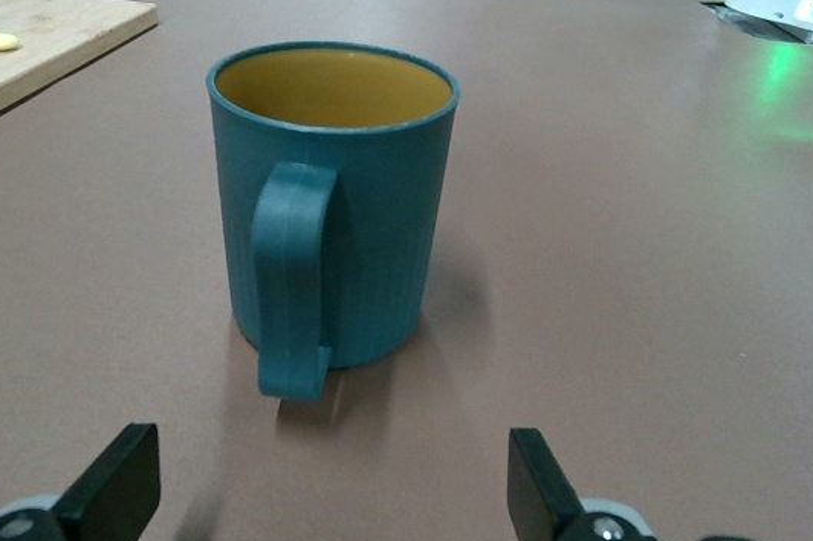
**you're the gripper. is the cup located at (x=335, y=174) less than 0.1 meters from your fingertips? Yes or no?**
yes

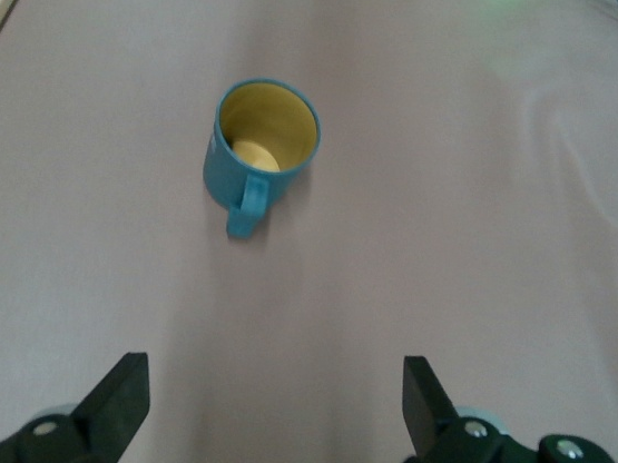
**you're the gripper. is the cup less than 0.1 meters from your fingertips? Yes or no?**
no

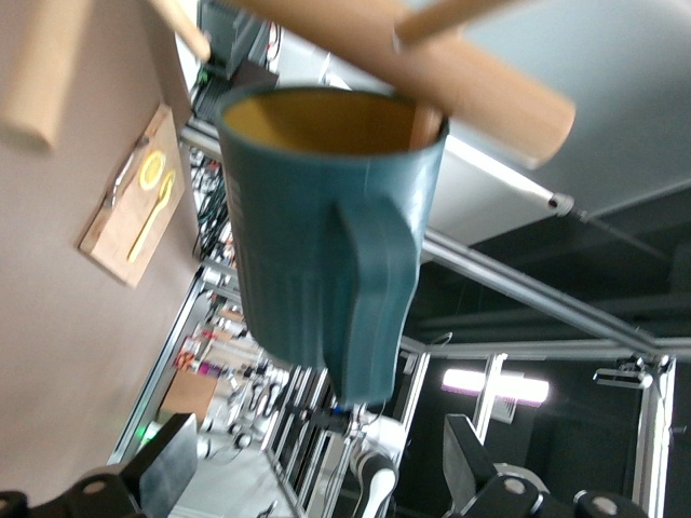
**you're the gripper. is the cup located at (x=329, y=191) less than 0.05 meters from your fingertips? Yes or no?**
no

